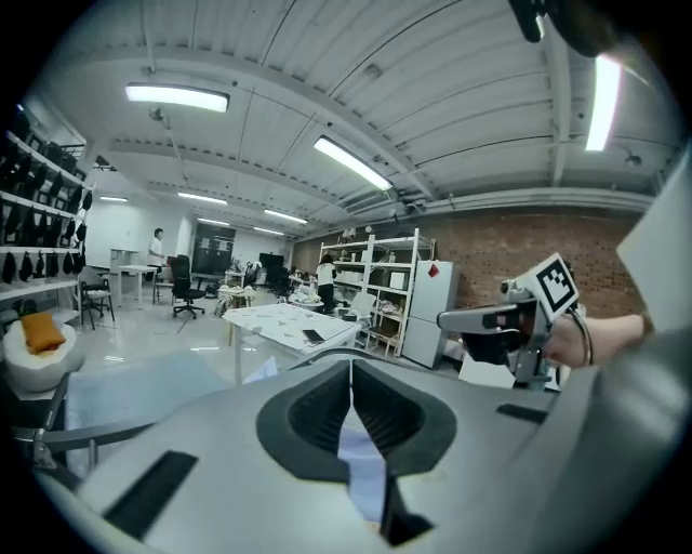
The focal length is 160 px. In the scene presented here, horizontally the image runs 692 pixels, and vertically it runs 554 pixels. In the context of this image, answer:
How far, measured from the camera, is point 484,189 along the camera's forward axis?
83.13 inches

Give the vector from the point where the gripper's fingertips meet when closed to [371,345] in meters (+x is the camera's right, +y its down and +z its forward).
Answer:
(0.381, 1.107, 2.583)

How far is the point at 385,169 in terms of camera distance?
2.32m

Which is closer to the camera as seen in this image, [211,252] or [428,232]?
[428,232]

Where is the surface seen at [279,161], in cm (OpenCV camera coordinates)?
(-121.2, -205.0, 234.9)

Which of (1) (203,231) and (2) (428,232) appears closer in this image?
(2) (428,232)

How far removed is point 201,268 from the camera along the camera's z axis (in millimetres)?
4088

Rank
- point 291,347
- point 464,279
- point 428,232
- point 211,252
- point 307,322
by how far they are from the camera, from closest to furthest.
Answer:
point 291,347 < point 307,322 < point 464,279 < point 428,232 < point 211,252

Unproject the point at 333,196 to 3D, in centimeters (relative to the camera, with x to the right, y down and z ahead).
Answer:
(-36.0, -193.5, 354.7)

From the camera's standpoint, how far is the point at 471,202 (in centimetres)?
201.6

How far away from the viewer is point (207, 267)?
4190mm

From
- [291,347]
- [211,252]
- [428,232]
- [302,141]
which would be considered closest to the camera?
[291,347]

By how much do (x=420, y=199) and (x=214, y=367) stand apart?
3856 millimetres

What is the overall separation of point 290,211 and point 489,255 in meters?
5.24

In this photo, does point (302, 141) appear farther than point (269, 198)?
No

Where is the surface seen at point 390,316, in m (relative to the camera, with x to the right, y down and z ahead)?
(0.692, 0.620, 2.602)

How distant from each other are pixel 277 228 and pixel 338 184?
2965 mm

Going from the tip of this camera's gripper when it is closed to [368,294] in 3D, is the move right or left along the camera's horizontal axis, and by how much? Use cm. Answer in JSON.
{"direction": "right", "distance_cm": 32.6}

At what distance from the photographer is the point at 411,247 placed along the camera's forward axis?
9.522 ft

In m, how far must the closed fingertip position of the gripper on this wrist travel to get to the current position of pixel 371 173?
2.37

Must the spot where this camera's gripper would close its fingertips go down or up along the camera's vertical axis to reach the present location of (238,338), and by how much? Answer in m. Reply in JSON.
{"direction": "down", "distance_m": 0.386}

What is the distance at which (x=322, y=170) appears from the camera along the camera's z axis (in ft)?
8.48

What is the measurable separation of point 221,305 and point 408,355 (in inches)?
139.95

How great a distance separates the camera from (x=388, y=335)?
2270 millimetres

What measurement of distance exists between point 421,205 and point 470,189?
3.129ft

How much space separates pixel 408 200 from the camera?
9.203 ft

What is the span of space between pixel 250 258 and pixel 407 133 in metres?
5.30
